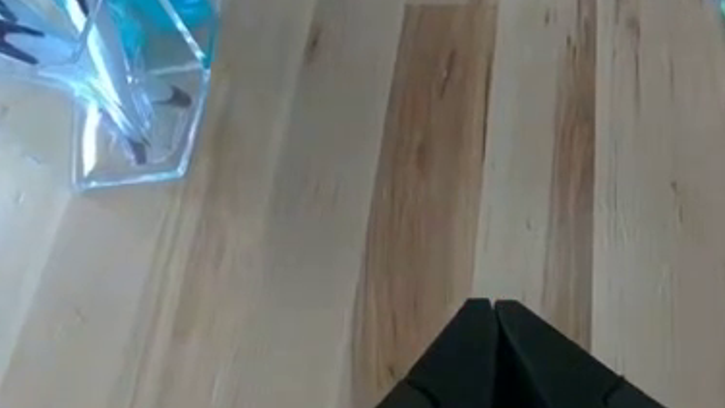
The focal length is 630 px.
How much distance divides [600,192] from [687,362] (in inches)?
2.81

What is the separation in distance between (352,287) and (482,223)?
0.056m

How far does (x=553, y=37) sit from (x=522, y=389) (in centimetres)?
22.9

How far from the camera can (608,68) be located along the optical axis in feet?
0.857

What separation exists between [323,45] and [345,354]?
14.7cm

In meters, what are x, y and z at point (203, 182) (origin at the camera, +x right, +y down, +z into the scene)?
(-0.067, -0.009, 0.279)

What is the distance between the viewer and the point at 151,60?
0.938ft

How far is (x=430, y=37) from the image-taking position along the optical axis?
28.8 centimetres

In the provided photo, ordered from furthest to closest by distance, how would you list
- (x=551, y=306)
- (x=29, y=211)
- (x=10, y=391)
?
(x=29, y=211) → (x=10, y=391) → (x=551, y=306)

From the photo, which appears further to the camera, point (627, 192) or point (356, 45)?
point (356, 45)

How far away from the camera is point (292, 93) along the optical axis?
0.290m

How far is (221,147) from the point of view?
28.5 centimetres

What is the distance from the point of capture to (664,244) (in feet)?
0.732

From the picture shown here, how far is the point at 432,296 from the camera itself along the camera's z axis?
0.234m

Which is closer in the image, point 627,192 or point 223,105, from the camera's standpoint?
point 627,192

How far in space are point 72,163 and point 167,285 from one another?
8.2 centimetres

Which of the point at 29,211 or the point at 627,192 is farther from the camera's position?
the point at 29,211

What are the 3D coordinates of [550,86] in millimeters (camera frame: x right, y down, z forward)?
(81, -51, 264)

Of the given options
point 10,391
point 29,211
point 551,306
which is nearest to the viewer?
point 551,306

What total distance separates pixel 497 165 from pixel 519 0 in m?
0.088

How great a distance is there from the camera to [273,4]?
1.038 feet

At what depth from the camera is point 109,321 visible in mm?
258

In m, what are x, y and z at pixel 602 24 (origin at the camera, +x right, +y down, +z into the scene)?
(0.107, -0.080, 0.272)
